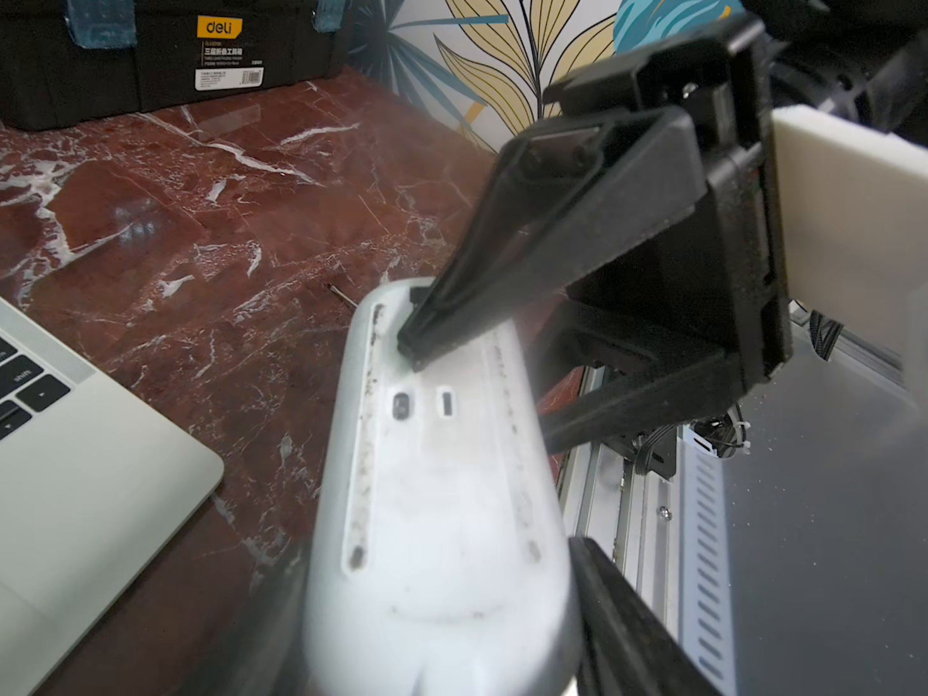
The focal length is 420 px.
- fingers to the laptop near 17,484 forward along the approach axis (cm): 8.1
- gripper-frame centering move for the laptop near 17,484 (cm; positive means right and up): -19.9, -6.8
